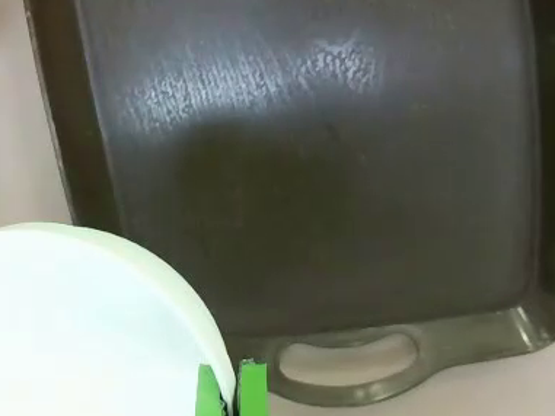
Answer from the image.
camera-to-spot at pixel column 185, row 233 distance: 30 cm.
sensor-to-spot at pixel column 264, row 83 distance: 28 cm.
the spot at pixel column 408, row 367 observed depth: 30 cm.
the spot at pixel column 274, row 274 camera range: 31 cm.
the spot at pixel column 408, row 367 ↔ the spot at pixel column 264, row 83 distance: 19 cm.
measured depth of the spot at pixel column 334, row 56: 27 cm.
